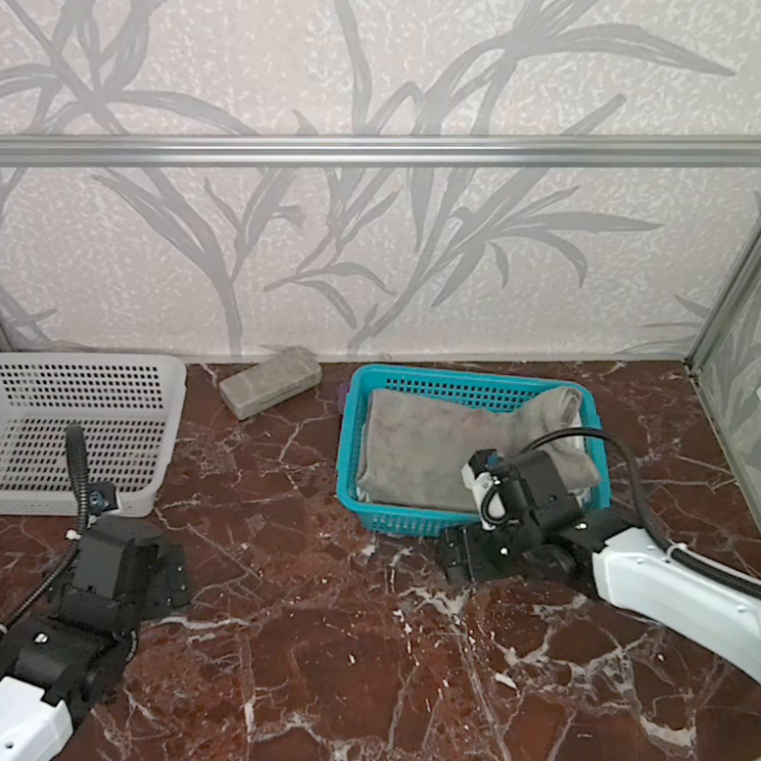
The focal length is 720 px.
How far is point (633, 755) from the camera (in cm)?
84.4
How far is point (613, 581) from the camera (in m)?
0.62
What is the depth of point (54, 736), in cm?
52.3
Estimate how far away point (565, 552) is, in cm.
66.2
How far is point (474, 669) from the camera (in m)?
0.91
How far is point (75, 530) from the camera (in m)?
0.61
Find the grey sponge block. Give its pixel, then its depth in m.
(293, 371), 1.195 m
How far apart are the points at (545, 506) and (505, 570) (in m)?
0.11
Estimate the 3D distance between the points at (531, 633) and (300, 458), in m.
0.42
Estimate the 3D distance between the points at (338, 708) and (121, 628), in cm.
36.3
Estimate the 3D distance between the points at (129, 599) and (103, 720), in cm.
33.2
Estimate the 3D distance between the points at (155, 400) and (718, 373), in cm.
96.7
